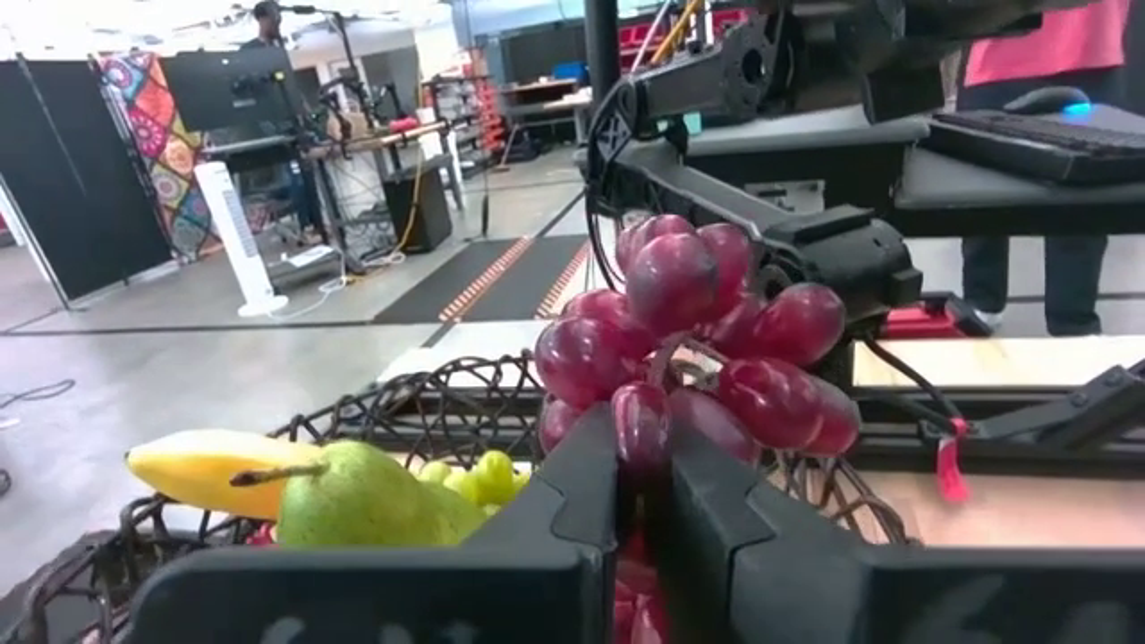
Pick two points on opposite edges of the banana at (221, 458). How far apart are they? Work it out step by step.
True span ≈ 3.5 cm
Endpoints: (212, 510), (227, 429)
Span in pixels = √((227 - 212)² + (510 - 429)²) = 82 px
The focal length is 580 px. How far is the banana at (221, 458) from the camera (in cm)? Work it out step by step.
Distance from the camera = focal length · true span / span in pixels = 580 · 3.5 / 82 = 24.8 cm
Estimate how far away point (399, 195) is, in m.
3.92
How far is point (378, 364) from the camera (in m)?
2.60
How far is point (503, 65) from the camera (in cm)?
494.9
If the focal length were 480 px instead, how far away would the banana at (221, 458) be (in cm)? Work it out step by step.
Distance from the camera = focal length · true span / span in pixels = 480 · 3.5 / 82 = 20.5 cm
